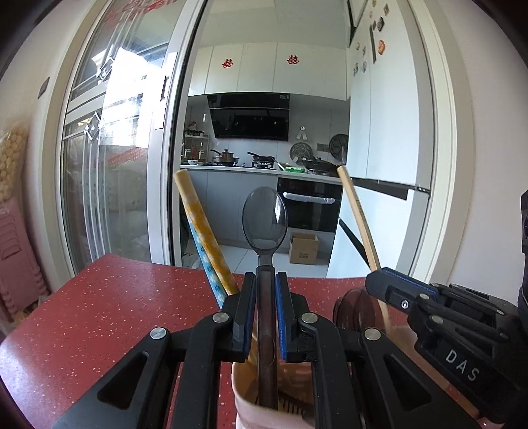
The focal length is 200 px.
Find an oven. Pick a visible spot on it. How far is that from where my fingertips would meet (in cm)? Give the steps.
Where the fingertips would meet: pixel (265, 278), depth: about 13.1 cm
Oven: pixel (312, 204), depth: about 178.2 cm
Ahead = object depth - fingertip depth = 178.2 - 13.1 = 165.1 cm
Right of the fingertips: about 41.7 cm
Down from the fingertips: about -21.7 cm
Straight-line distance = sqrt(ahead^2 + right^2 + down^2) = sqrt(165.1^2 + 41.7^2 + (-21.7)^2) = 171.7 cm
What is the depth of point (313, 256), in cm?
172.0
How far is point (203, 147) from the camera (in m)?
2.202
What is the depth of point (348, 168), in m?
1.159
